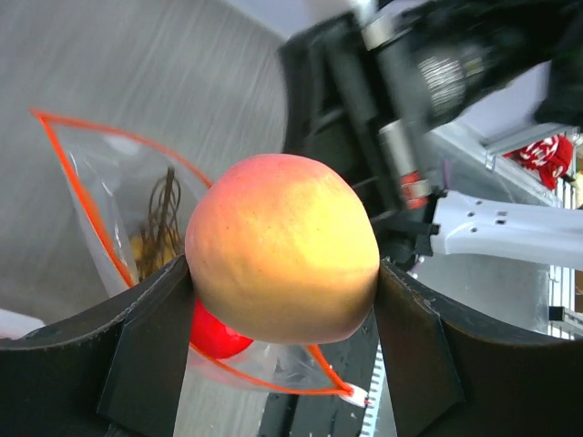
<question>quick check: the spot at (421, 406) or the spot at (430, 157) closer to cam? Format: JSON</question>
<answer>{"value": "spot at (421, 406)"}</answer>
<question>Say which is more distant from the camera: the spot at (150, 259) or the spot at (463, 266). Format: JSON</question>
<answer>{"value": "spot at (463, 266)"}</answer>
<question>From where this photo was taken, how far away is the spot at (423, 120) in m? Format: JSON</question>
<answer>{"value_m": 0.174}</answer>
<question>Let me know whether the spot at (550, 377) is farther from the camera than 0.09 m. Format: JSON</question>
<answer>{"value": false}</answer>
<question>does the spot at (544, 215) sit further than 0.2 m away from the lens
Format: JSON</question>
<answer>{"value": true}</answer>
<question>Quick check: how far is the spot at (430, 157) from the spot at (544, 215) in m? Format: JSON</question>
<answer>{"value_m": 0.259}</answer>
